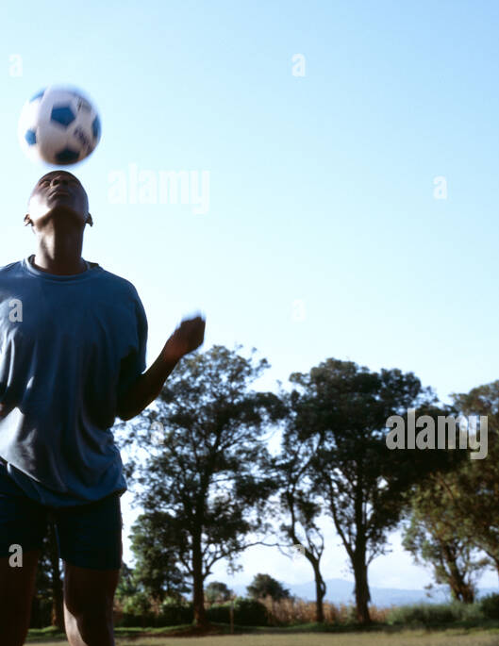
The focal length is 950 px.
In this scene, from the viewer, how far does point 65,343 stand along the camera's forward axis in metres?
3.14

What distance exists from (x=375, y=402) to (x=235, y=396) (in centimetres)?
603

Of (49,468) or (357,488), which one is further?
(357,488)

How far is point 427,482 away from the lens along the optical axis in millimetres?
39807

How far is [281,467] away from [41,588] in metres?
10.0

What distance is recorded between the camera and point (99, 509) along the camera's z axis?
315cm

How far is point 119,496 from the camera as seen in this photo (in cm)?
323

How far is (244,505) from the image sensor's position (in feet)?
120

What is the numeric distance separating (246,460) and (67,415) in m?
34.3

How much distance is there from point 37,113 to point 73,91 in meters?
0.17

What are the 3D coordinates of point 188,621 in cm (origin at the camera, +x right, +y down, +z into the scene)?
(-232, 1091, 3610)

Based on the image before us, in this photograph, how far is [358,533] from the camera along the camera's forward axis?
38.6 meters

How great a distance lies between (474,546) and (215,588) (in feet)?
36.8

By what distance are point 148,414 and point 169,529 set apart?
4398mm

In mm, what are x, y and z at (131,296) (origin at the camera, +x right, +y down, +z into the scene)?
(-419, -93, 3364)

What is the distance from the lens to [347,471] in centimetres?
3859

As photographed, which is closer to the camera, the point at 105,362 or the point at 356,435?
the point at 105,362

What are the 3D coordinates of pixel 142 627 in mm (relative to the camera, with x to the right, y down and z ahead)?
(-3952, 11061, 35767)

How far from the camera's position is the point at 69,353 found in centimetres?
313

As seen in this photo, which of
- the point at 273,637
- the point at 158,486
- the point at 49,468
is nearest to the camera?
the point at 49,468

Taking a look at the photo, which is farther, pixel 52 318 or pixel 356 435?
pixel 356 435

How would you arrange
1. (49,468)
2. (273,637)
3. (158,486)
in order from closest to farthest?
1. (49,468)
2. (273,637)
3. (158,486)

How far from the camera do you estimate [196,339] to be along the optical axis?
323cm
